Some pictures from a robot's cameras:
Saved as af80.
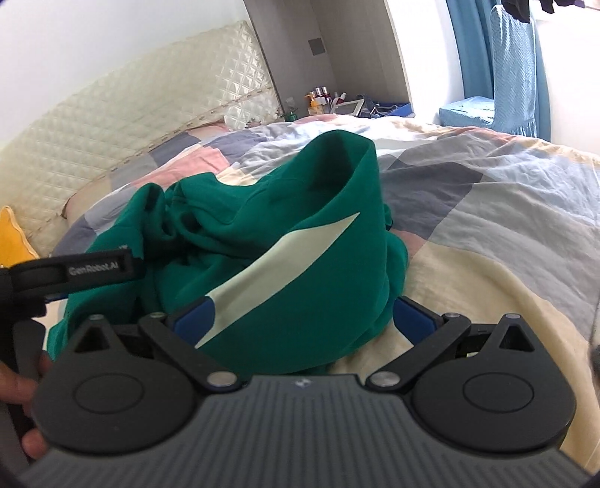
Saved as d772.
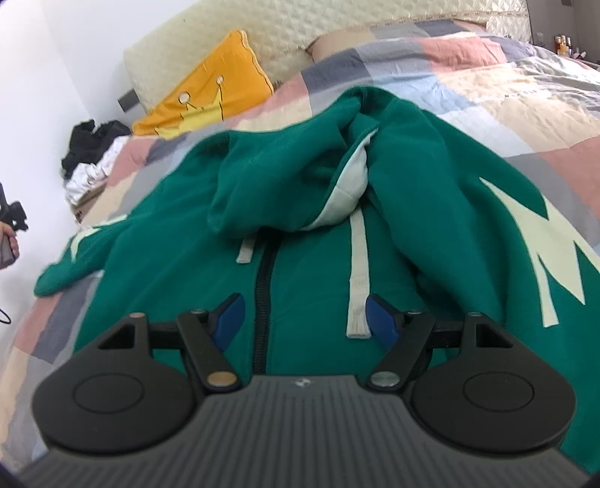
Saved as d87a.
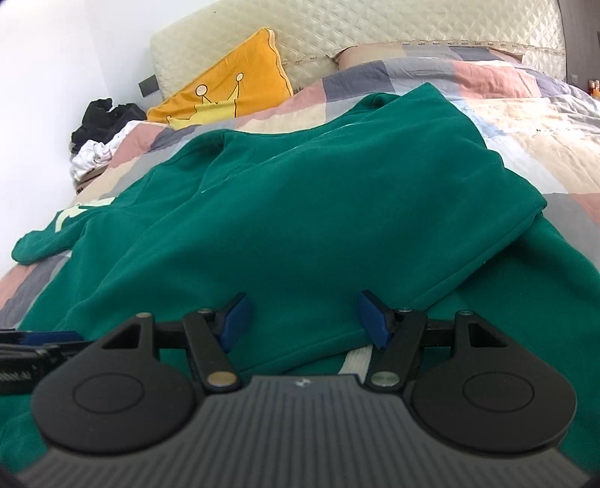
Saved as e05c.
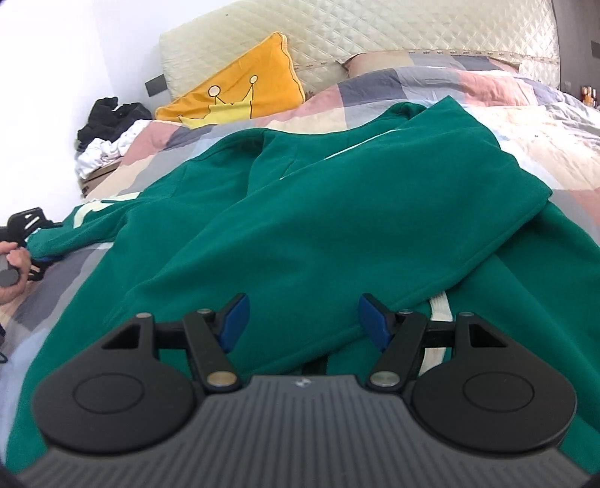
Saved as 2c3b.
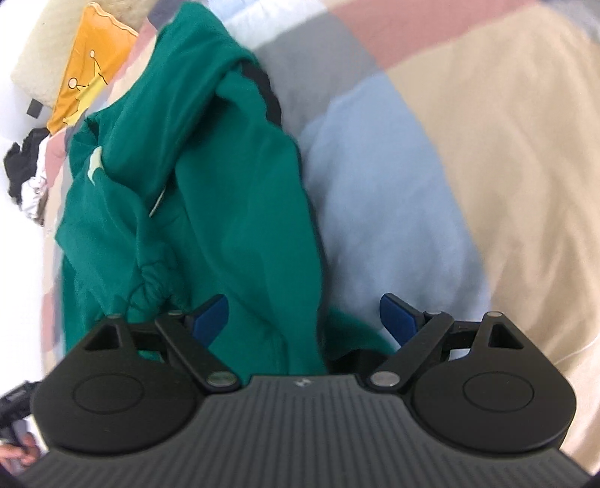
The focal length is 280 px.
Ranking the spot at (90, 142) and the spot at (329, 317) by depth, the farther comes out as the spot at (90, 142).
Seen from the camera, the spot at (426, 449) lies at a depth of 3.4 cm.
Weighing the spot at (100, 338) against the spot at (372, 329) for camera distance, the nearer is the spot at (100, 338).
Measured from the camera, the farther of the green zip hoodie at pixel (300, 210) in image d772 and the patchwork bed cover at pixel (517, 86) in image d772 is the patchwork bed cover.
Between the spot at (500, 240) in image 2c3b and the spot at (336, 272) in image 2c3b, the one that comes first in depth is the spot at (500, 240) in image 2c3b.
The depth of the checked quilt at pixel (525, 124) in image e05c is 47.7 cm.
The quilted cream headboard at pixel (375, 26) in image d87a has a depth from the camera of 76.1 cm.
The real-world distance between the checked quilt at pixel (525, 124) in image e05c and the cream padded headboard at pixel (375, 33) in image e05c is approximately 64.3 cm.
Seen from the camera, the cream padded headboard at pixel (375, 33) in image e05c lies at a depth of 81.9 cm.
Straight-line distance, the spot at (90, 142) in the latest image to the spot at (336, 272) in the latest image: 56.6 cm.
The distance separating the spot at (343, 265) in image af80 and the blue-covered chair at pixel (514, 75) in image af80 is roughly 125.7 cm.
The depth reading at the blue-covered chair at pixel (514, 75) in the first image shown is 78.0 cm.
